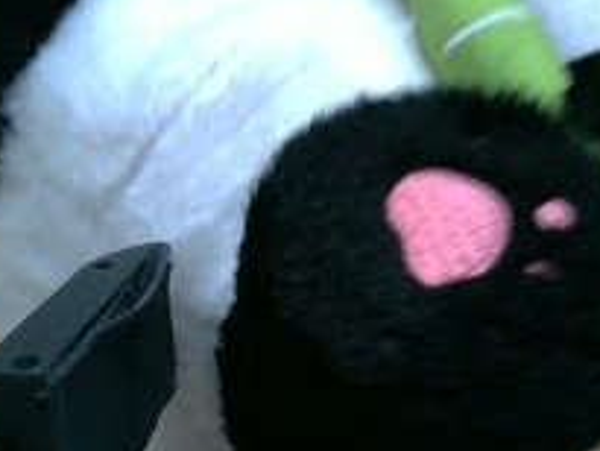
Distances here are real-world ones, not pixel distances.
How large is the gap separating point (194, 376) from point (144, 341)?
35 millimetres

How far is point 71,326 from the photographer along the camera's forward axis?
0.074 meters

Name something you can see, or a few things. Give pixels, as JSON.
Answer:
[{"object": "black-and-white plush panda", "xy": [308, 185]}]

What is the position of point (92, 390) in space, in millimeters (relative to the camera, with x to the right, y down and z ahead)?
(-23, 19, 72)

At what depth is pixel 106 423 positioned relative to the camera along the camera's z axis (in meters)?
0.075

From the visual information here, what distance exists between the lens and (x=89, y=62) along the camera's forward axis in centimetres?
12.6

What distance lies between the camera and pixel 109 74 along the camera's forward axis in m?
0.125

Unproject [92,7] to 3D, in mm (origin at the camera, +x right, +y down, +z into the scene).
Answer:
(-40, -42, 129)

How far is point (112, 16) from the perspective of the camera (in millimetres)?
128

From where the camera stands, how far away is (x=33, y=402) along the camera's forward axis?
65 mm

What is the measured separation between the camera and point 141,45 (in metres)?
0.126

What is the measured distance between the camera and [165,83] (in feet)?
0.404
